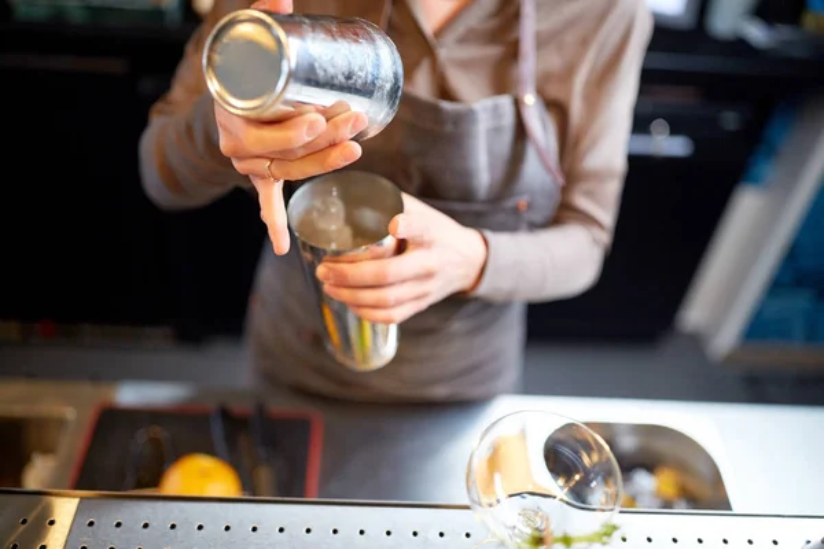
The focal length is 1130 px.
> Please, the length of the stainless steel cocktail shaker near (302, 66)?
123 millimetres
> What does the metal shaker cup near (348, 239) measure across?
78 millimetres
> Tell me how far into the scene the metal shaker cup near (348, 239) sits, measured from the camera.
938 millimetres
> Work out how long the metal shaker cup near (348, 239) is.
166 millimetres
